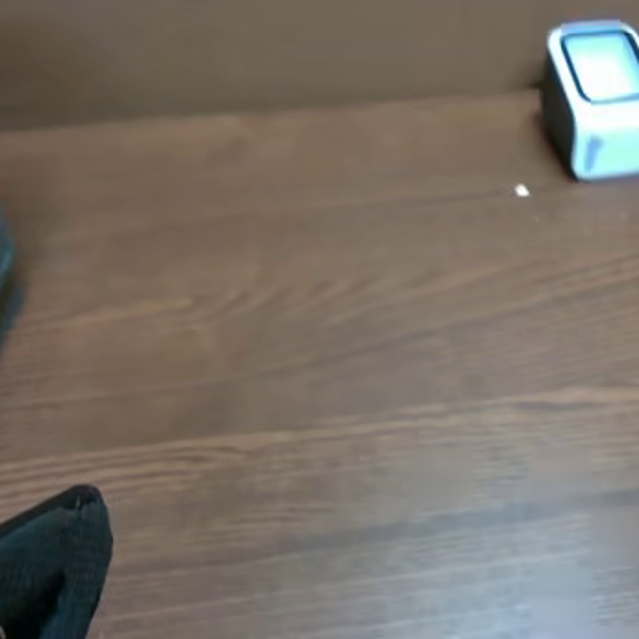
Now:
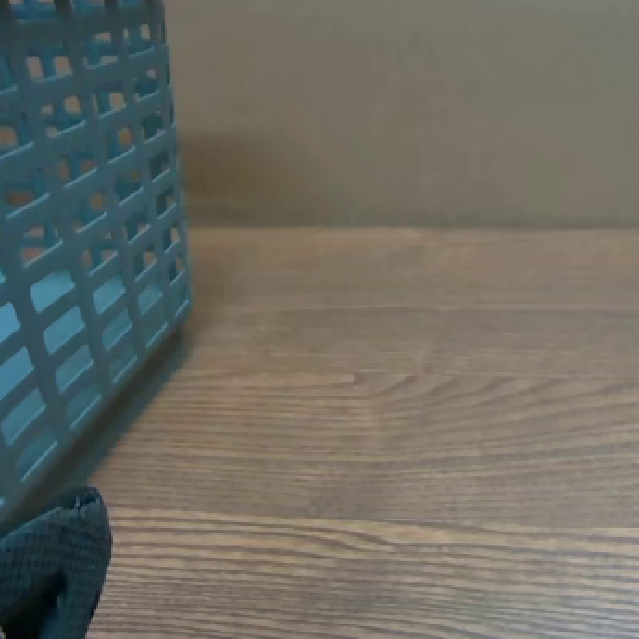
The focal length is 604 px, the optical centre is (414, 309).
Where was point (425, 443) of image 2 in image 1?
[262, 357]
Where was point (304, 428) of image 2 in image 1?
[154, 359]
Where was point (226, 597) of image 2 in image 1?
[115, 520]
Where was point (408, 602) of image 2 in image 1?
[261, 495]
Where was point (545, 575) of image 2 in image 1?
[362, 454]
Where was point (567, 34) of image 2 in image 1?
out of view
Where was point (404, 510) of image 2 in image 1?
[251, 420]
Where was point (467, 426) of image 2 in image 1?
[297, 335]
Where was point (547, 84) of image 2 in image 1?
out of view
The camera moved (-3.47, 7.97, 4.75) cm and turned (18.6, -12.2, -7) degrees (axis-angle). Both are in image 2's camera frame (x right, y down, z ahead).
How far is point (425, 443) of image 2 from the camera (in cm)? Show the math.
Same point in image 1: (262, 357)
Lens distortion: small
Corrected for the turn = (262, 357) rotated by (-18.6, 12.2, 7) degrees = (371, 550)
Shift in y = 550 − 443 = 107 px
Pixels from centre = 550 − 309 = 241 px
Depth = (focal length × move down − pixels from centre × move ahead) / shift = (604 × 7.97 − 241 × 4.75) / 107 = (4813.88 − 1144.75) / 107 = 3669.13 / 107 = 34.3 cm
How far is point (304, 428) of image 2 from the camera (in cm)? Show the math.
Same point in image 1: (154, 359)
Lens distortion: small
Corrected for the turn = (154, 359) rotated by (-18.6, 12.2, 7) degrees = (267, 533)
Shift in y = 533 − 428 = 105 px
Pixels from centre = 533 − 309 = 224 px
Depth = (focal length × move down − pixels from centre × move ahead) / shift = (604 × 7.97 − 224 × 4.75) / 105 = (4813.88 − 1064) / 105 = 3749.88 / 105 = 35.7 cm
